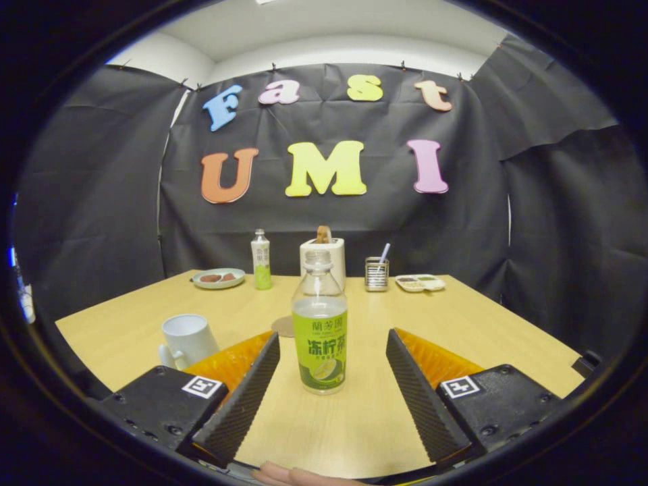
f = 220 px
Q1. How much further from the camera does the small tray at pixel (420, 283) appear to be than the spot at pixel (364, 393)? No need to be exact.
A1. About 44 centimetres further away.

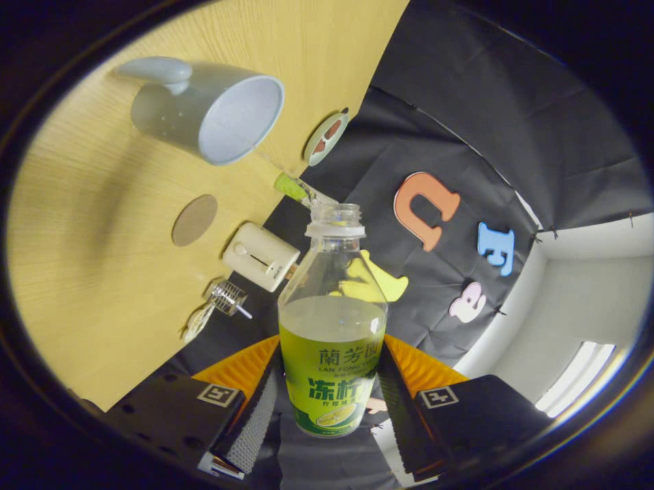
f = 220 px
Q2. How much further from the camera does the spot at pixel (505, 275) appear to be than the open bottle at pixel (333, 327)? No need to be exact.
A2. About 81 centimetres further away.

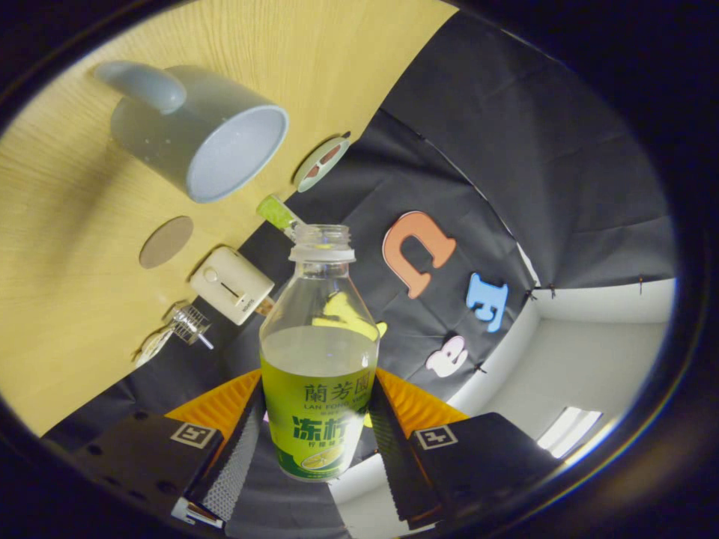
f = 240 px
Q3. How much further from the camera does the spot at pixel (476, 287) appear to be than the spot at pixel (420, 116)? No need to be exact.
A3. About 30 centimetres further away.

